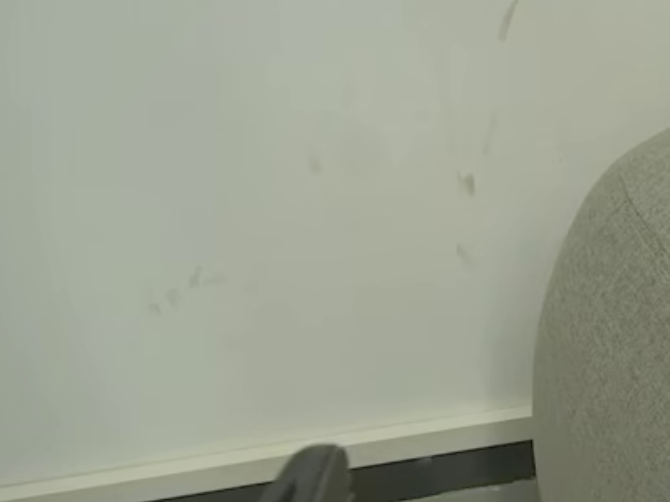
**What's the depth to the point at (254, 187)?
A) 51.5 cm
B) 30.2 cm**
A) 51.5 cm

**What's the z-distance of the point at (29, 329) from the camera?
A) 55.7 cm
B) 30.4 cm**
A) 55.7 cm

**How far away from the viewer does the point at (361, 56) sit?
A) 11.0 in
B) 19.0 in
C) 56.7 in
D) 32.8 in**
B) 19.0 in

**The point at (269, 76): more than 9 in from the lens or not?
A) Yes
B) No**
A) Yes

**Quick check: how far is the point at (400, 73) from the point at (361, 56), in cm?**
2.2 cm

